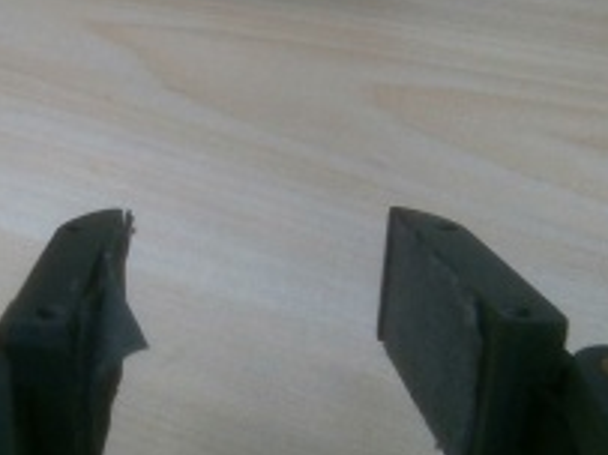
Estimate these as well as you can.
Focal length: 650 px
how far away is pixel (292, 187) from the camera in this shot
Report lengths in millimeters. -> Around 166 millimeters.
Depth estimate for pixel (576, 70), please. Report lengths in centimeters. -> Pixel (576, 70) sits about 17.7 centimeters away.
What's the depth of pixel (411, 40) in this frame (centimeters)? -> Maybe 18.2 centimeters.
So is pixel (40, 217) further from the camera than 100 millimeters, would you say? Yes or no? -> yes
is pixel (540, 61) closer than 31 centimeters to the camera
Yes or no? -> yes
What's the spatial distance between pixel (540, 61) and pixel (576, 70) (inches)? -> About 0.3 inches.
